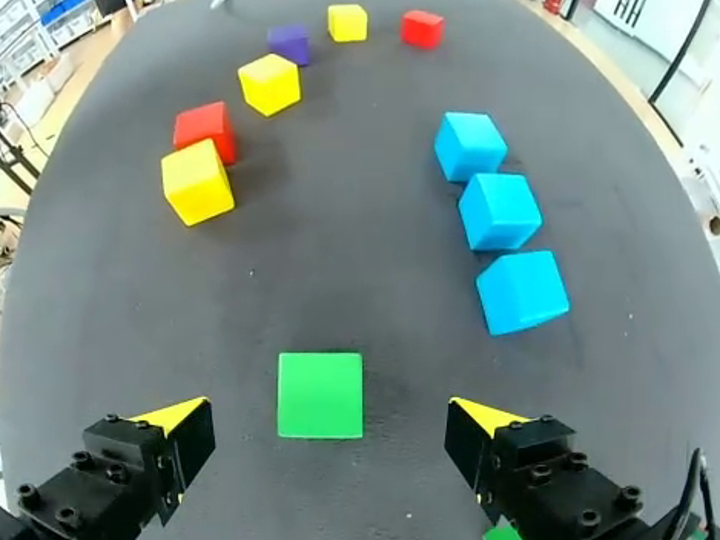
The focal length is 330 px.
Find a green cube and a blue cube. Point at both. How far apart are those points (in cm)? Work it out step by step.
Green cube: at (320, 384), depth ≈ 10.8 cm
Blue cube: at (521, 289), depth ≈ 12.1 cm
Gap across the image ≈ 8.9 cm
Depth gap = 12.1 - 10.8 = 1.3 cm
Total distance = sqrt(gap across the image^2 + depth gap^2) = sqrt(8.9^2 + 1.3^2) = 9.0 cm
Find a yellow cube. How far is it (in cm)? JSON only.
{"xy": [194, 174], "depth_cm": 14.1}
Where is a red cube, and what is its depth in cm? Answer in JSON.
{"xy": [206, 123], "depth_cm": 15.5}
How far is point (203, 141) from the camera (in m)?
0.15
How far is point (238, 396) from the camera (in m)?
0.14
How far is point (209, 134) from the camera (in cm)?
15.4
